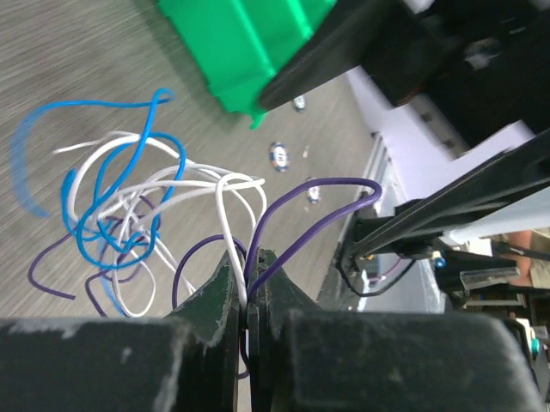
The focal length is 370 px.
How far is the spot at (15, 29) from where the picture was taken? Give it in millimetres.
about 244 millimetres

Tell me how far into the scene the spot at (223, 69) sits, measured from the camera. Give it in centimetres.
about 37.8 centimetres

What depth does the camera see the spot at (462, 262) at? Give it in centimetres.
about 106.9 centimetres

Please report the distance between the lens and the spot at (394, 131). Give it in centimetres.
about 85.8 centimetres

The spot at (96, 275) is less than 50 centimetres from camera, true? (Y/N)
Y

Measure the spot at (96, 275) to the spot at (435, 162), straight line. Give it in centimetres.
about 79.6 centimetres

